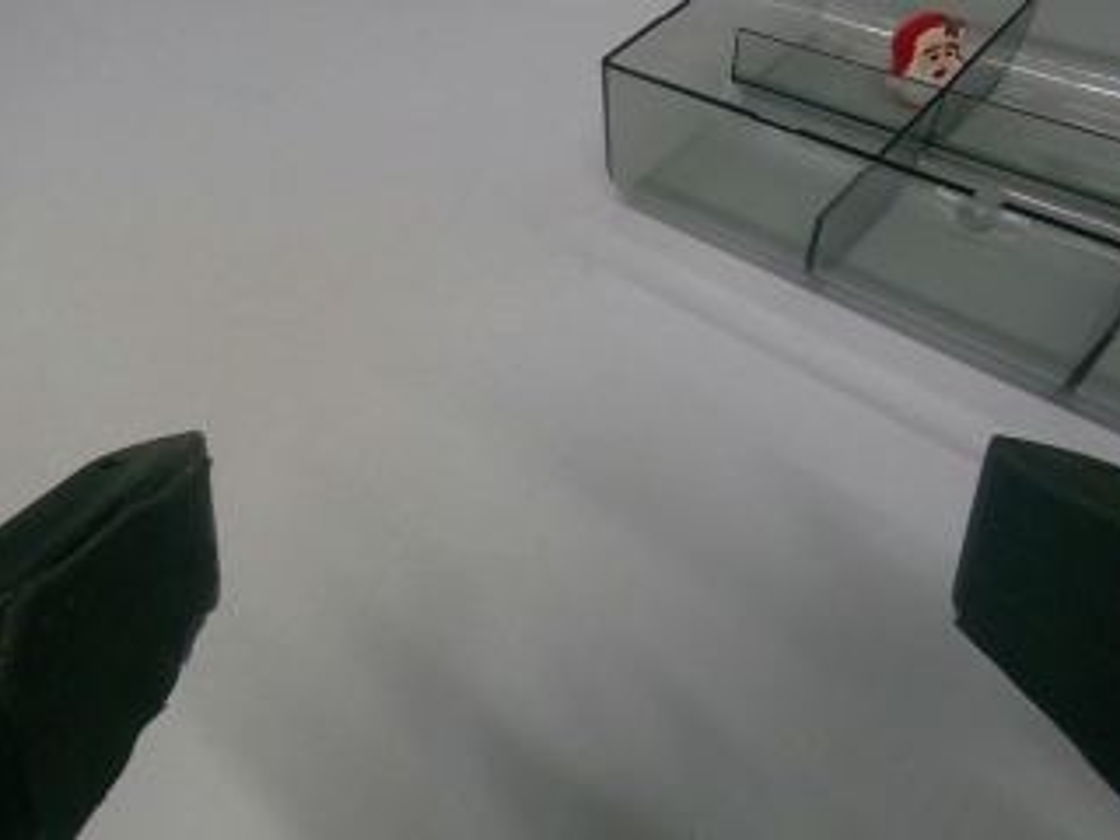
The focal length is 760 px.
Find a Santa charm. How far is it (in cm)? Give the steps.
Pixel: (932, 36)
Endpoints: (892, 55), (965, 61)
Span in pixels = sqrt((965 - 892)^2 + (61 - 55)^2) = 73 px
Physical span: about 1.9 cm
Depth = focal length * physical span / span in pixels = 760 * 1.9 / 73 = 19.8 cm
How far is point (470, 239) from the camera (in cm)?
21.9
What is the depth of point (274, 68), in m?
0.289
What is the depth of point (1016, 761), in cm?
12.5
